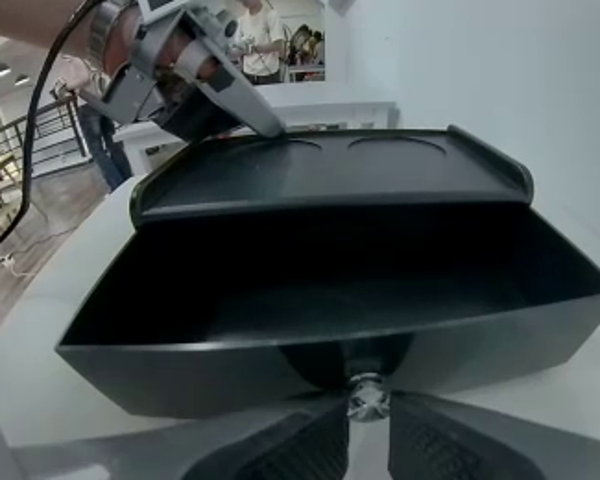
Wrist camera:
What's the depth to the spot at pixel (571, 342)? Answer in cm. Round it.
10 centimetres or so.
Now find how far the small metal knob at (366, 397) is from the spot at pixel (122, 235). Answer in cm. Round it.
About 31 centimetres.
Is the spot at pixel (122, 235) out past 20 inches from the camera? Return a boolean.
false
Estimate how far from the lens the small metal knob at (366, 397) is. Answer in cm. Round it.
It's 10 centimetres away.
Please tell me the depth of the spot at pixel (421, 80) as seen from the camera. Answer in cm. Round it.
Roughly 68 centimetres from the viewpoint.
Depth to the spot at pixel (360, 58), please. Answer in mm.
Maybe 1631 millimetres.
